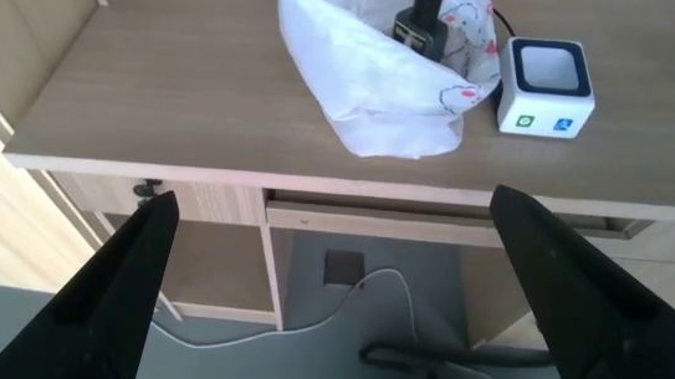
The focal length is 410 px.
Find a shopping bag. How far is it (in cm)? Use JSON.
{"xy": [376, 75], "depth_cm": 41.2}
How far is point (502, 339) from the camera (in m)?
0.965
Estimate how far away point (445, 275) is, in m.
1.186
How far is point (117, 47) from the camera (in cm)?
61.7
